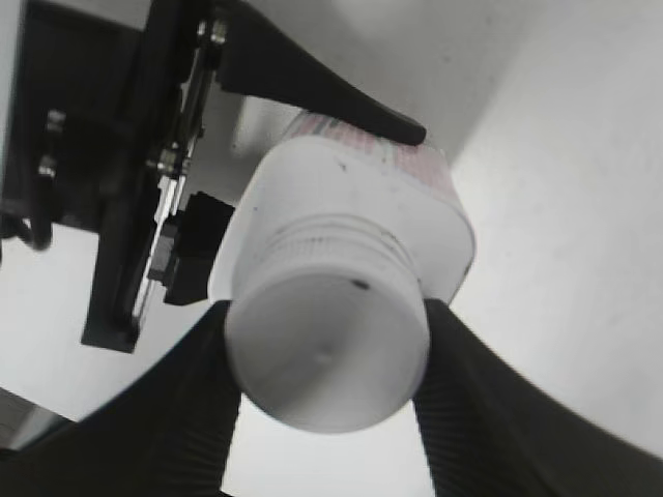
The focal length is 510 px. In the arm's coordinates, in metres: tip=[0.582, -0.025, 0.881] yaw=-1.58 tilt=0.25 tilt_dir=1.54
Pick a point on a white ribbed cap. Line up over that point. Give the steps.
White ribbed cap: pixel (326, 348)
Spot straight below the gripper: (329, 336)
Offset right in the picture ≈ 0.006 m
Offset up in the picture ≈ 0.014 m (measured in the arm's xy plane; from this camera angle, the point appears below the landing spot)
Picture right, in the arm's axes = (cos(yaw), sin(yaw)) = (cos(-1.58), sin(-1.58)) = (-0.009, -1.000)
Picture up, in the arm's axes = (-sin(yaw), cos(yaw)) = (1.000, -0.009)
Move = offset right × picture right + offset up × picture up = 0.006 × (-0.009, -1.000) + 0.014 × (1.000, -0.009) = (0.014, -0.006) m
Goal = tip + move = (0.582, -0.025) + (0.014, -0.006) = (0.596, -0.031) m
Distance to move = √(0.014² + (-0.006)²) = 0.015 m
Already lined up (within 0.02 m)? 0.015 < 0.02, so yes
